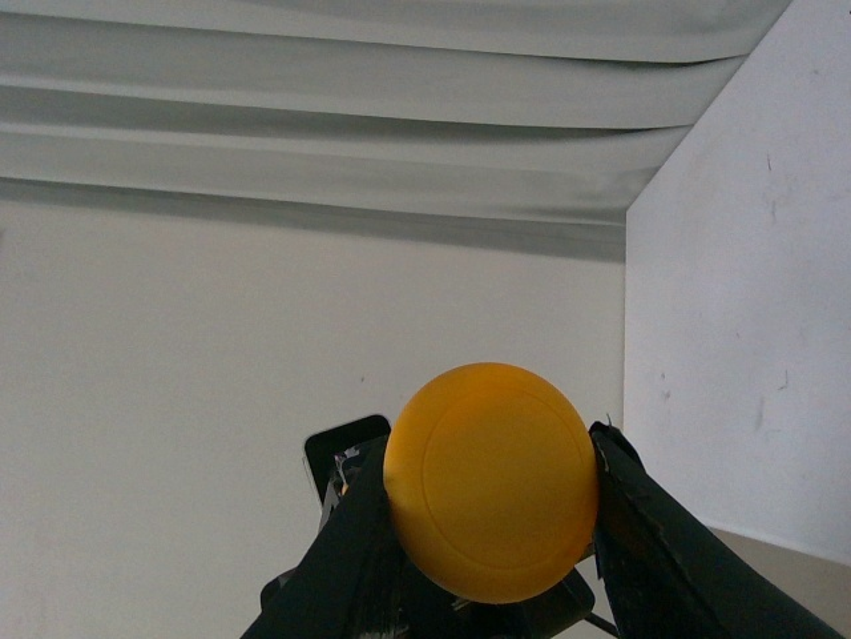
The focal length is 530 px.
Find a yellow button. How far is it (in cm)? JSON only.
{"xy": [492, 473], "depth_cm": 8.4}
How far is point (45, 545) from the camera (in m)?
0.801
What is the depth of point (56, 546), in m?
0.800
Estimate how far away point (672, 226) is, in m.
0.708
